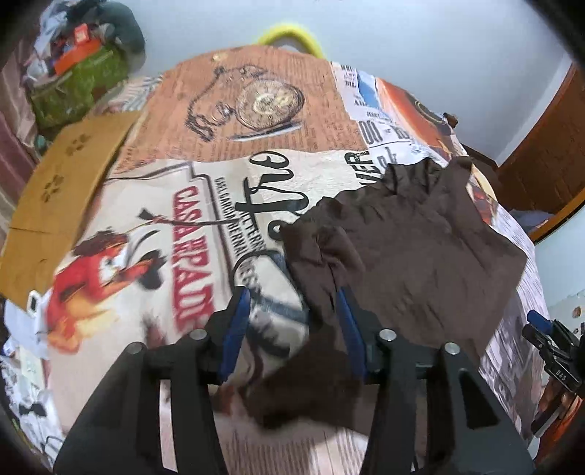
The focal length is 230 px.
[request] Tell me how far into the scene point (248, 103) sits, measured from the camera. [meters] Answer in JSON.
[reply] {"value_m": 0.375}
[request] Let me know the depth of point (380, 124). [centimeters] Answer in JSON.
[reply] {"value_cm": 34.5}
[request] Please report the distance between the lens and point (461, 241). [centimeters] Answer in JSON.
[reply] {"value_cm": 21.5}
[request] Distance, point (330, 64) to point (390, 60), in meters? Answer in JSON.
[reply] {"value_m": 0.911}
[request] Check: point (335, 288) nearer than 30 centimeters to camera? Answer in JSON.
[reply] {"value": true}
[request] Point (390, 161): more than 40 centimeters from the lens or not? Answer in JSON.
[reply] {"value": false}
